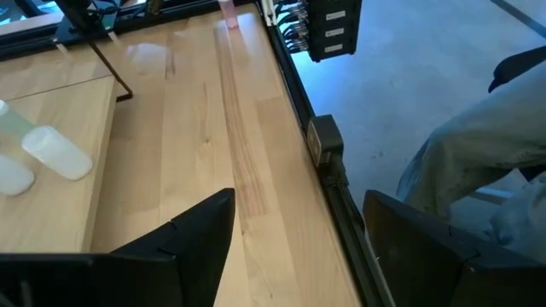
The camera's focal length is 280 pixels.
| the white bottle @ (46, 144) distance from viewpoint | 277 millimetres |
| the white bottle @ (46, 144) left/right of gripper | left |
